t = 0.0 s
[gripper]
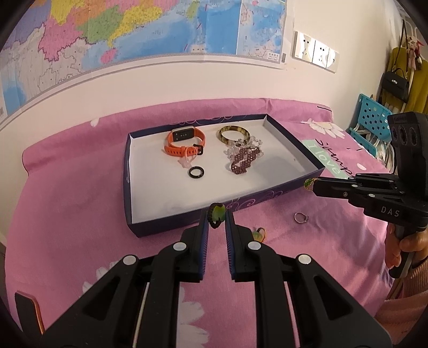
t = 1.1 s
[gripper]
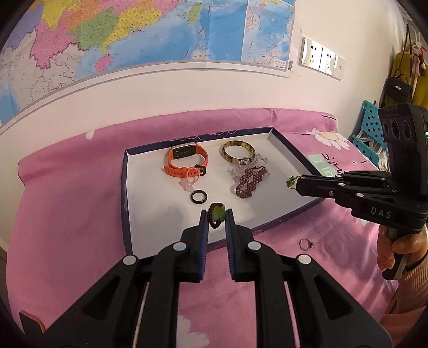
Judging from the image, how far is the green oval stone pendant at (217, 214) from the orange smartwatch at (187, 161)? 16.4 centimeters
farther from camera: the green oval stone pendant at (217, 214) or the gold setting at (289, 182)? The gold setting is the more distant one.
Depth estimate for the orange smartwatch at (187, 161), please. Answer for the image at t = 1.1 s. Close to 27.5 centimeters.
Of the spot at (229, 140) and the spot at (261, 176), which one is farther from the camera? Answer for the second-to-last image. The spot at (229, 140) is further away.
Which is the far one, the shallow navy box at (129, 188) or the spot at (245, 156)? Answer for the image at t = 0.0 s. The spot at (245, 156), it's more distant.
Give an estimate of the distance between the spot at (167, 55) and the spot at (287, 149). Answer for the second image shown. Looks like 29.5 centimeters.
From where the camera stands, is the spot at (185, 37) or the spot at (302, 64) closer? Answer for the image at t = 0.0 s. The spot at (185, 37).
